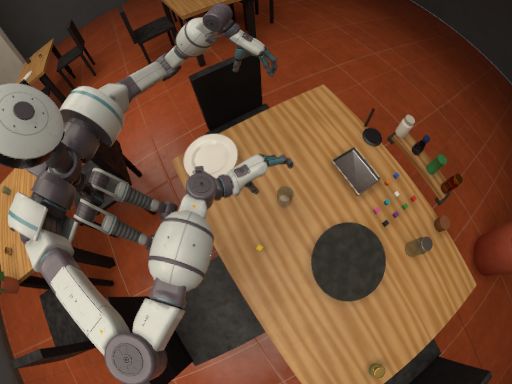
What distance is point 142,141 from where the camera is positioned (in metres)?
2.087

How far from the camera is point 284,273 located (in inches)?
34.84

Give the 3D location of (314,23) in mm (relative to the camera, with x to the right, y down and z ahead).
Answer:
(841, -2422, 2745)

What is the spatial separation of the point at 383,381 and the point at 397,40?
3954 mm

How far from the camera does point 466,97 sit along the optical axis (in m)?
2.162

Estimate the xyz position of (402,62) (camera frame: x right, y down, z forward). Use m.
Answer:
(1.931, -1.707, 2.388)

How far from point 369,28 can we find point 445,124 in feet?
6.260

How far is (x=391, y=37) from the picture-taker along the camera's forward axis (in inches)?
103.52

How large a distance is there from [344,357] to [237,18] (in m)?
3.943

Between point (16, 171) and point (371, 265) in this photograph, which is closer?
point (371, 265)

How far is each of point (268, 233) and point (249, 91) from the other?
0.887 meters

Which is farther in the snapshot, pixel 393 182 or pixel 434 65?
pixel 434 65

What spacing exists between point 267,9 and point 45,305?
4.468 metres

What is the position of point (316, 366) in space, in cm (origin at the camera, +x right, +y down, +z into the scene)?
(23.6, 68.0, 73.1)

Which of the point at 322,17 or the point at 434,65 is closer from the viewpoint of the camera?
the point at 434,65

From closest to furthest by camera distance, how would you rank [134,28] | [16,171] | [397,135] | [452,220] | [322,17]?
[397,135] → [16,171] → [452,220] → [322,17] → [134,28]

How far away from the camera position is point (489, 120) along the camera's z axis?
201.4cm

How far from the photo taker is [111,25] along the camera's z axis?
11.115ft

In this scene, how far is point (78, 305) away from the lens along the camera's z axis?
0.380 meters

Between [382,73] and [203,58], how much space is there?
6.873 ft

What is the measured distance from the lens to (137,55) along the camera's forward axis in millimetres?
2716

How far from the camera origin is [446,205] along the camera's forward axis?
1.662 meters

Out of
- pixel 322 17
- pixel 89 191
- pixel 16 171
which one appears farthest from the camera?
pixel 322 17
